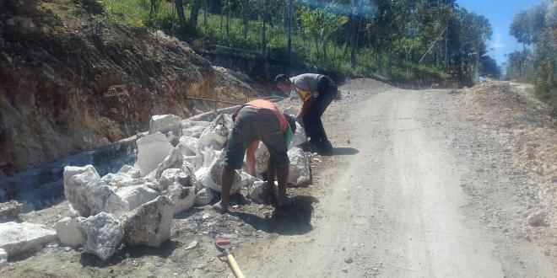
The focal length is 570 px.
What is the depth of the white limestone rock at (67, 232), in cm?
535.5
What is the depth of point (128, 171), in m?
7.484
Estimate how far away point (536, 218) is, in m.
5.742
